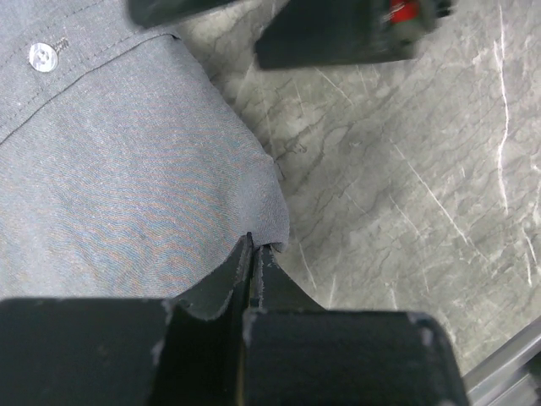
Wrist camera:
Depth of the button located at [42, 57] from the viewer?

6.7in

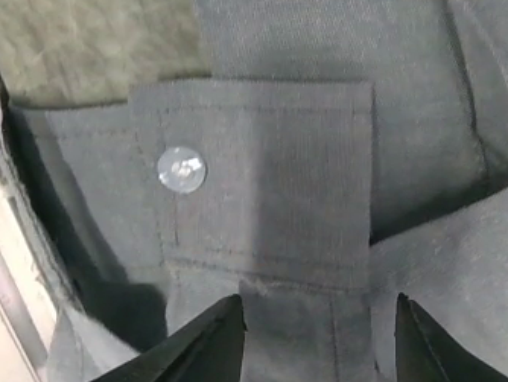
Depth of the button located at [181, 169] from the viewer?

6.1in

